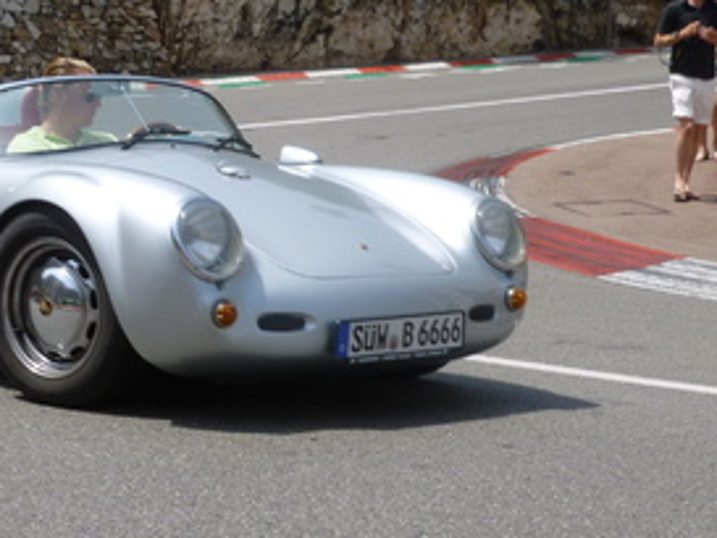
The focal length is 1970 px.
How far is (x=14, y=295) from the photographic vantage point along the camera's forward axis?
7.16 m

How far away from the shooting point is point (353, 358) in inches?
271

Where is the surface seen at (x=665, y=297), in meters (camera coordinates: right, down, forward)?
(1.68, 0.16, 10.93)

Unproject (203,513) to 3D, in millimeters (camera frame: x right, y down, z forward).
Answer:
(-448, 706, 5682)

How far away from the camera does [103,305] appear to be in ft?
22.3

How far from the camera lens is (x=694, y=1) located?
15.0 metres

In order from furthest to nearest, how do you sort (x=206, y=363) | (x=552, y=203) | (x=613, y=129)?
(x=613, y=129), (x=552, y=203), (x=206, y=363)

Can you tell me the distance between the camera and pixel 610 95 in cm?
2531

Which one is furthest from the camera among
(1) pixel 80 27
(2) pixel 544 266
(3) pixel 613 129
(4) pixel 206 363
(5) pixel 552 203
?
(1) pixel 80 27

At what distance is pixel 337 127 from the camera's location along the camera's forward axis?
2112 cm

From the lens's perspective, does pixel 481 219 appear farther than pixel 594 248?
No

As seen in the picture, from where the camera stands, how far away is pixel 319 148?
19088mm

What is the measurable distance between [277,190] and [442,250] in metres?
0.68

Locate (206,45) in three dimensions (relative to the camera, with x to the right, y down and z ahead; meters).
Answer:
(-2.39, -3.51, 30.89)

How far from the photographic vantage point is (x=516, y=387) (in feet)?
25.9

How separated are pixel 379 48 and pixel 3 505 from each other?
90.1 ft

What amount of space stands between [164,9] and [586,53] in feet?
28.6

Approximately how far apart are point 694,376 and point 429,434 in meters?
1.88

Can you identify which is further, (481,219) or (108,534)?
(481,219)

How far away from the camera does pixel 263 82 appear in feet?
92.0

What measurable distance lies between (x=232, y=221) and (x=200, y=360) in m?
0.49

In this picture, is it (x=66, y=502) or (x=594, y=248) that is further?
(x=594, y=248)

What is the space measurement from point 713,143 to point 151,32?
1473 centimetres
